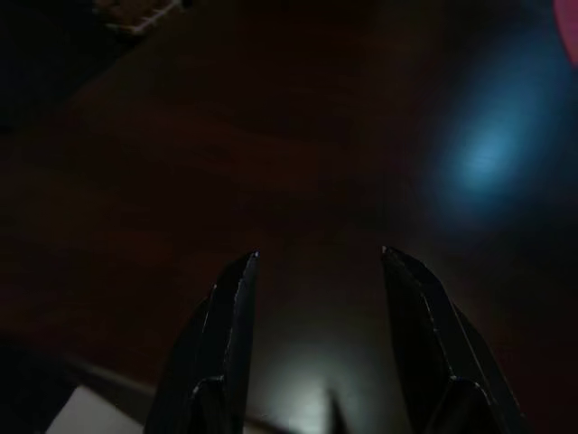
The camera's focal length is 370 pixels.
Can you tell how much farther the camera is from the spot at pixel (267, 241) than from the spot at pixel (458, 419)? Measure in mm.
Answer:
About 143 mm.
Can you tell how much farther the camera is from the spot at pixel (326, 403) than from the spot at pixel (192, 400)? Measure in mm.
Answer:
About 88 mm.
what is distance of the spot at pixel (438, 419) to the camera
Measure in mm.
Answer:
About 72 mm.
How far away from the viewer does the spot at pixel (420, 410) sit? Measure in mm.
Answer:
About 77 mm.
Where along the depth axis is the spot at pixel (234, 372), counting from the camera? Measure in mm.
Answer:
About 73 mm.
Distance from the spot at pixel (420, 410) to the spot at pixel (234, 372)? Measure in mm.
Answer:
About 40 mm.
